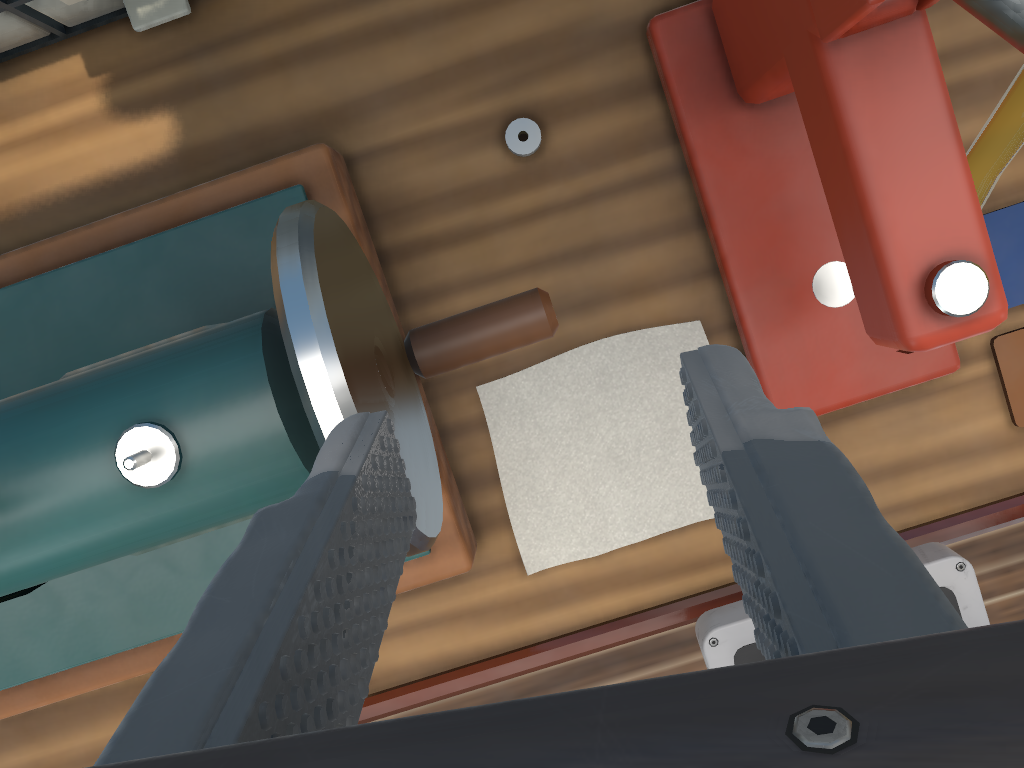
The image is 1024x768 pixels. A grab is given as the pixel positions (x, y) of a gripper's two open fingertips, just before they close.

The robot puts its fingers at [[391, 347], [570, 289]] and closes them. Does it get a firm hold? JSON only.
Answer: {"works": true}

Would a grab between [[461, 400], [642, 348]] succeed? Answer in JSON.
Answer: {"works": false, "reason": "misses"}

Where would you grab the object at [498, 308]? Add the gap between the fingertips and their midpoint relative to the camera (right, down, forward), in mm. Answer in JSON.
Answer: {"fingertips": [[468, 283], [499, 375]], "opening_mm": 46, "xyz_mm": [-13, -26, 453]}

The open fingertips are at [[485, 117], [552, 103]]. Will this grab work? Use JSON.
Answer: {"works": false, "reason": "slips"}

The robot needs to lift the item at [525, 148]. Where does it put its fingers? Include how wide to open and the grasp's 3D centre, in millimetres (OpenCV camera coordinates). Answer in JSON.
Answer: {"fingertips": [[490, 144], [556, 133]], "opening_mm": 42, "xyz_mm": [7, -152, 593]}

